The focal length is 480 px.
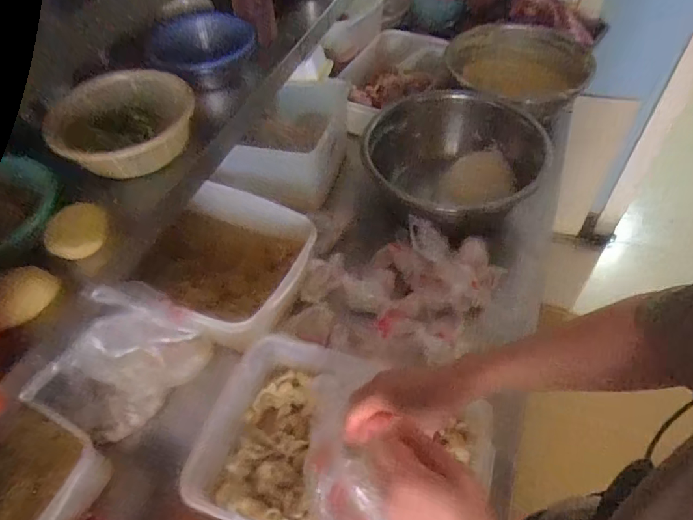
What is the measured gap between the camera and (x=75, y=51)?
728 millimetres

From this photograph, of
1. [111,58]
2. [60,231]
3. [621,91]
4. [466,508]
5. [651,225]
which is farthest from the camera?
[651,225]

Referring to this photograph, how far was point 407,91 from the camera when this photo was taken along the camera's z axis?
102.9 centimetres

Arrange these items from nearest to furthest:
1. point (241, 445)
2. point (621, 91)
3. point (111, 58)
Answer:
point (241, 445) < point (111, 58) < point (621, 91)

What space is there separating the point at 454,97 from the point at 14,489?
2.951 ft

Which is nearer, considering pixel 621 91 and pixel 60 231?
pixel 60 231

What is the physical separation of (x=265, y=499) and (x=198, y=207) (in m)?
0.460

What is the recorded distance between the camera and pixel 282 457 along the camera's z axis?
60.2 centimetres

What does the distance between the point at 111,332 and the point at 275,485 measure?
26.6 centimetres

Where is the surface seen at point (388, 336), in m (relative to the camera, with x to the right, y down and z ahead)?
(0.058, 0.107, 0.666)

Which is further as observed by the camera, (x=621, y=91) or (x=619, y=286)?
(x=619, y=286)

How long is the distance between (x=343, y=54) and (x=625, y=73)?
92.5cm

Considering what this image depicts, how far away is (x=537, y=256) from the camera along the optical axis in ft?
5.826

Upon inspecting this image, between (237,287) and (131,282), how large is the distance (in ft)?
0.607

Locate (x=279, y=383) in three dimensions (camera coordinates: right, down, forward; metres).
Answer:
(-0.091, 0.168, 0.651)

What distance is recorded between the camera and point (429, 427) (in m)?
0.468

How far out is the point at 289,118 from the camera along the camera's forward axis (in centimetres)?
96.8

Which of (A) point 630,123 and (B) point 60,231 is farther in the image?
(A) point 630,123

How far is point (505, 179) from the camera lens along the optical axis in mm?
841

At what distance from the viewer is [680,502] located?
10.59 inches

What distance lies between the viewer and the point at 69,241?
20.60 inches

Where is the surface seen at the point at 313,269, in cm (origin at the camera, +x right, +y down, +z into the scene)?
(-5.0, 1.4, 72.2)

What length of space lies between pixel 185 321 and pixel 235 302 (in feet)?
0.352
